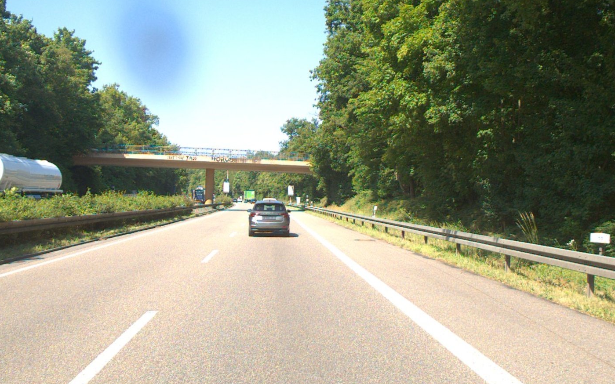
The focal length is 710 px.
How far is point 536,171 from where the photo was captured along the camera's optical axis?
21339 millimetres

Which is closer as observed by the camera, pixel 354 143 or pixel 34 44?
pixel 354 143

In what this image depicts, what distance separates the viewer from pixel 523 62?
66.1 ft

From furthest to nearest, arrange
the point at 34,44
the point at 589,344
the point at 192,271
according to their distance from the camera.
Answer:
the point at 34,44 > the point at 192,271 > the point at 589,344

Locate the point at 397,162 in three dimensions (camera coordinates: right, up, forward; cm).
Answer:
(566, 178, 4471)

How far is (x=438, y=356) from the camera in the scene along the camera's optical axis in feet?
23.5

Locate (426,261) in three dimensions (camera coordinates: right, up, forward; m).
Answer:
(3.05, -1.71, 18.29)

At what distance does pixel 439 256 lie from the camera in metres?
19.3

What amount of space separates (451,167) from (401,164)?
623 inches

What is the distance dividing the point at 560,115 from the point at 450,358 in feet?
47.7

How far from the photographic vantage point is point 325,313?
9.83m

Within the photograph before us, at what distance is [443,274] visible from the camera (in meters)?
15.2

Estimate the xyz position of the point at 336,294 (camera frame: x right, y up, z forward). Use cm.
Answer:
(48, -160, 1170)

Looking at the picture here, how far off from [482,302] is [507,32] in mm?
11514

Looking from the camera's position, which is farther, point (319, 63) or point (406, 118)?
point (319, 63)

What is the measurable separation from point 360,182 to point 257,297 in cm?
5831

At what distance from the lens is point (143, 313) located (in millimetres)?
9516

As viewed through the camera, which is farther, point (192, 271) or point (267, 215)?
point (267, 215)

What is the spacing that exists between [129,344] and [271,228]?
20343 mm

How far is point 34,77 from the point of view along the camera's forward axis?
72.8m

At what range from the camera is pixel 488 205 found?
25852 mm

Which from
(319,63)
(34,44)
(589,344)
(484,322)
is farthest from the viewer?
(34,44)

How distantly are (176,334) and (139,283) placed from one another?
16.5ft
